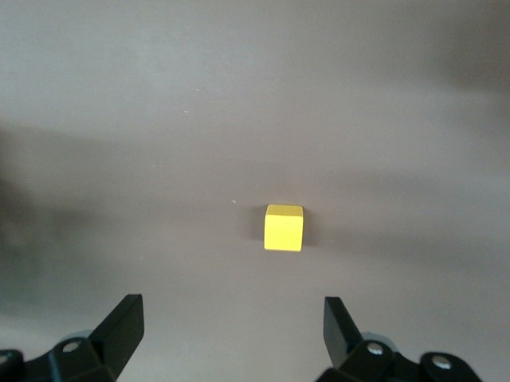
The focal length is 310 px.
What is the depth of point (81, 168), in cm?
47.6
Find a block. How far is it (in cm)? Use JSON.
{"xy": [284, 228], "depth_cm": 40.4}
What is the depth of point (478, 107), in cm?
38.1
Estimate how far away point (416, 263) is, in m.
0.443
